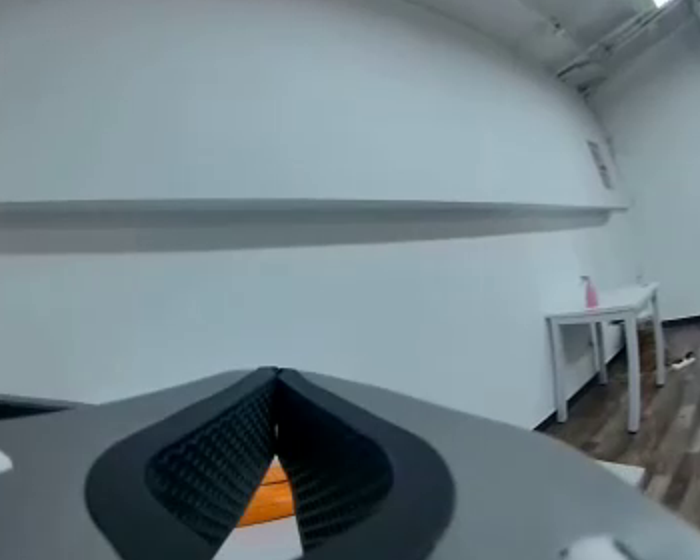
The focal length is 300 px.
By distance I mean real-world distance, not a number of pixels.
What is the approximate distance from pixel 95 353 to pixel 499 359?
6.436ft

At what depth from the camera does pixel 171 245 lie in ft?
3.250

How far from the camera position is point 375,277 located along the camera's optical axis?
1396 millimetres

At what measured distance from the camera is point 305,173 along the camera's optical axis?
1.114 meters

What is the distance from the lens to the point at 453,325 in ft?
5.222

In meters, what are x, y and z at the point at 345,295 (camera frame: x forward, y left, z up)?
(1.315, 0.020, -0.065)

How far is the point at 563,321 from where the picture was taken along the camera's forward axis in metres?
1.857

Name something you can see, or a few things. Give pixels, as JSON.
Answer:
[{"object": "orange box", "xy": [267, 491]}]

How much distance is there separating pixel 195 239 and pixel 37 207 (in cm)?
60.0

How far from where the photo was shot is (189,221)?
1027mm

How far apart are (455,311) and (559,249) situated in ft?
4.371

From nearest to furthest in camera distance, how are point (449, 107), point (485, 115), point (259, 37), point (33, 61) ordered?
1. point (33, 61)
2. point (259, 37)
3. point (449, 107)
4. point (485, 115)

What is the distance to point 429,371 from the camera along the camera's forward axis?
1.489 metres

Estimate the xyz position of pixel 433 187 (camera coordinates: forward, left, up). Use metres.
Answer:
(1.437, -0.416, 0.441)

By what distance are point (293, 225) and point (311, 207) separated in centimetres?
10.8

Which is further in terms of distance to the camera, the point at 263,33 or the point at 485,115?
the point at 485,115

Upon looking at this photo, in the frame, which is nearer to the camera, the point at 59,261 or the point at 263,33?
the point at 59,261

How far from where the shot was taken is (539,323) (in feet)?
6.489
